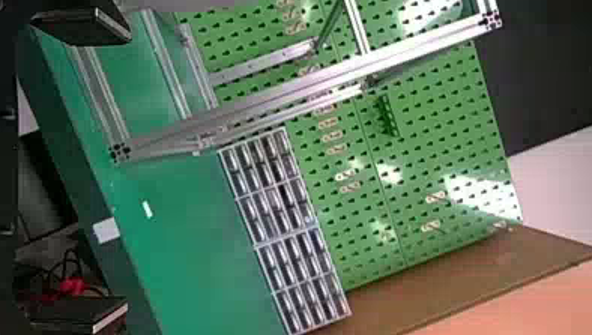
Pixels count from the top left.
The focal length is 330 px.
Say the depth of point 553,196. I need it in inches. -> About 54.2 inches.
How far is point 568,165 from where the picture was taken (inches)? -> 54.2 inches, roughly.
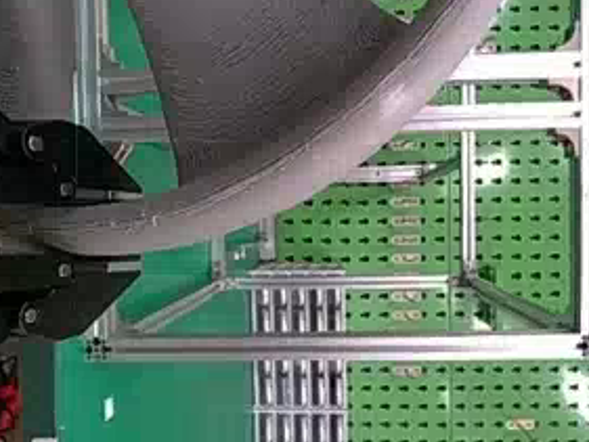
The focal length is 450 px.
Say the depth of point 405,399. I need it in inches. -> About 46.7 inches.
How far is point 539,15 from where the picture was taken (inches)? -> 44.9 inches, roughly.
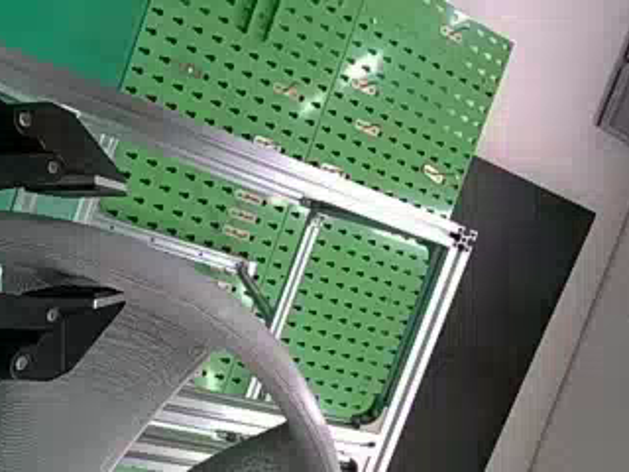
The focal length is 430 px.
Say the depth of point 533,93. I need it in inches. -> About 59.5 inches.
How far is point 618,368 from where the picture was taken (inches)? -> 64.7 inches, roughly.
